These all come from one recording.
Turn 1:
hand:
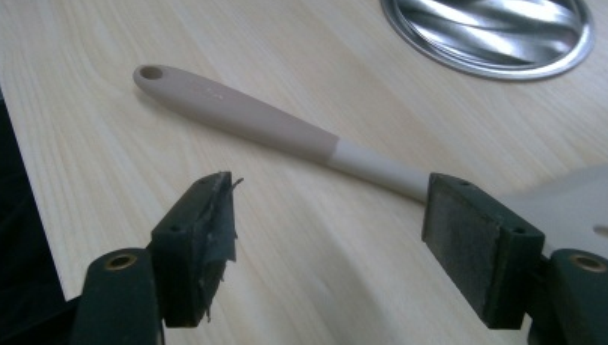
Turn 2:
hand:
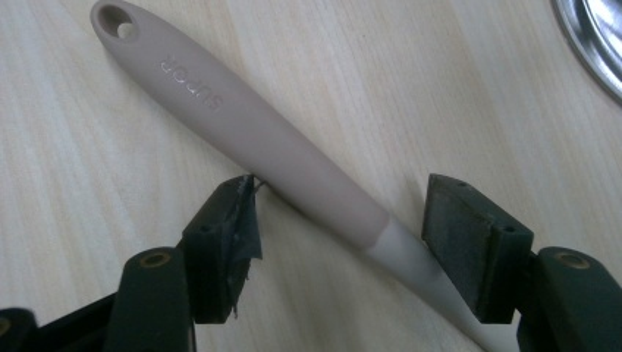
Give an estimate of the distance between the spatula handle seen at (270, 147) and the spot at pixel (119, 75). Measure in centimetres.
It's about 6.6cm.
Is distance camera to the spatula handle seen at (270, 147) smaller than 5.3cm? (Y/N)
N.
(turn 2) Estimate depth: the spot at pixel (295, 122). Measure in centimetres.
The depth is 11.5cm.
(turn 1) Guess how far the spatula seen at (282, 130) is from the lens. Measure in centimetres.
Depth: 16.4cm.
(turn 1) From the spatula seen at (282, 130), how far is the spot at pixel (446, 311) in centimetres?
Roughly 11.1cm in a straight line.
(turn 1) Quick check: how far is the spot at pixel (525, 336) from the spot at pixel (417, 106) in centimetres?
Looks like 12.2cm.
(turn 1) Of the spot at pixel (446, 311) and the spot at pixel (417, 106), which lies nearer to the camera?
The spot at pixel (446, 311), by the look of it.
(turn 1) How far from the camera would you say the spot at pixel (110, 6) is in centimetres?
21.8cm.
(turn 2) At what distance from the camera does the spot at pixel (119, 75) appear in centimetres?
Depth: 11.6cm.
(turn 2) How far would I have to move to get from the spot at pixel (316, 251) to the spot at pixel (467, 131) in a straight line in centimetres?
Estimated: 7.0cm.
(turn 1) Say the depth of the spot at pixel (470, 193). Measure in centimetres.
Roughly 8.4cm from the viewpoint.
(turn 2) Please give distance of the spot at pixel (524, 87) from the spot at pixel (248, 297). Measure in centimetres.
Just about 12.6cm.
